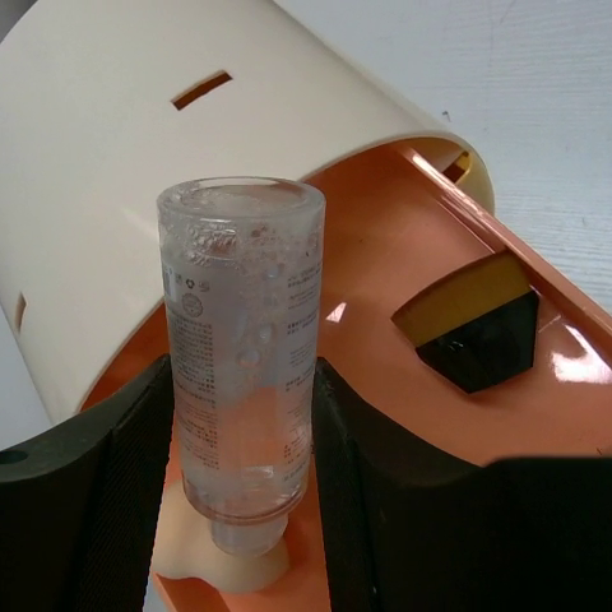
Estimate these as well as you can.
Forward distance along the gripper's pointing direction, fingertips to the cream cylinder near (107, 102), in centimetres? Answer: 9.4 centimetres
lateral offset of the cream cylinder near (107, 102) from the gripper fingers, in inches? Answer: left by 2.1 inches
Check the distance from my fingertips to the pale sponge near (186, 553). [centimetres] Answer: 9.1 centimetres
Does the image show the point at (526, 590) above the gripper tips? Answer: no
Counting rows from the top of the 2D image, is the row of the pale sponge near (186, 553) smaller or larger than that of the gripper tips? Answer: larger
